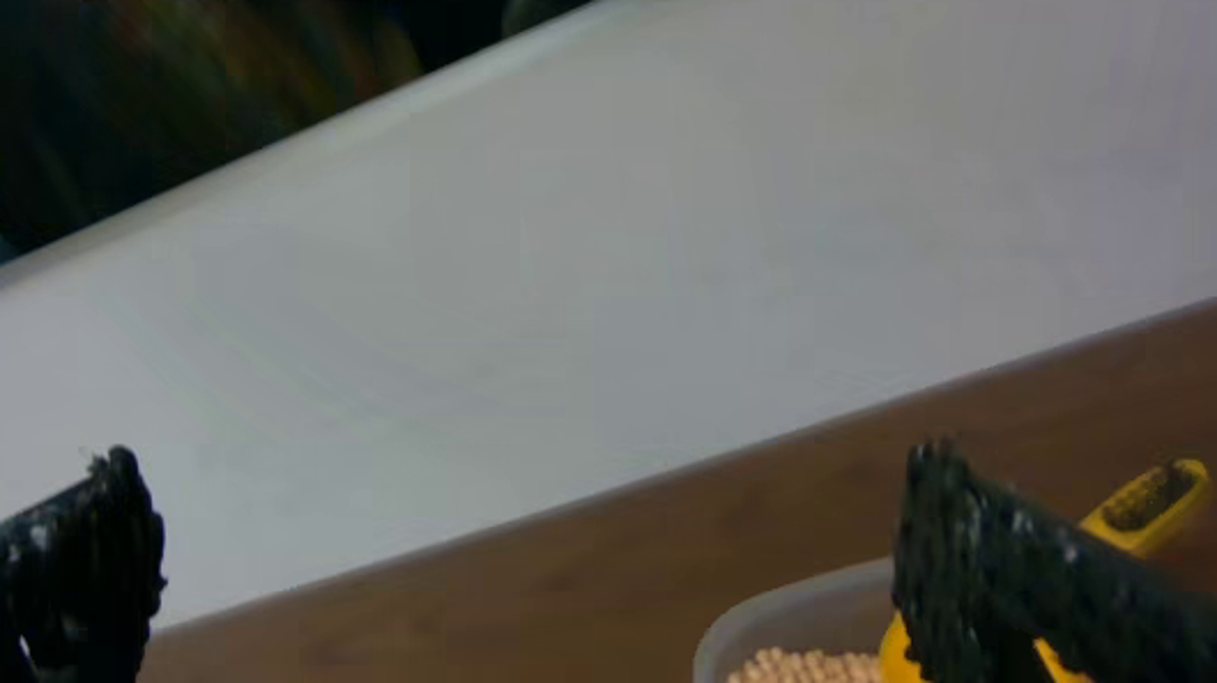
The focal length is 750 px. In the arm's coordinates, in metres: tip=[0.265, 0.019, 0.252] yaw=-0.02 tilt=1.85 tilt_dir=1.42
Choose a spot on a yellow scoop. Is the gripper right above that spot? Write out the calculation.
Yellow scoop: pixel (1135, 520)
Where the gripper would land: below the picture
Offset right in the picture ≈ 0.166 m
Offset up in the picture ≈ 0.153 m
Picture right, in the arm's axes = (cos(yaw), sin(yaw)) = (cos(-0.02), sin(-0.02)) = (1.000, -0.020)
Picture up, in the arm's axes = (-sin(yaw), cos(yaw)) = (0.020, 1.000)
Move = offset right · picture right + offset up · picture up = 0.166 · (1.000, -0.020) + 0.153 · (0.020, 1.000) = (0.169, 0.150) m
New position = tip + move = (0.265, 0.019) + (0.169, 0.150) = (0.434, 0.169) m
Distance to move = √(0.169² + 0.150²) = 0.226 m
Lined up (within 0.02 m)? 0.226 ≥ 0.02, so no
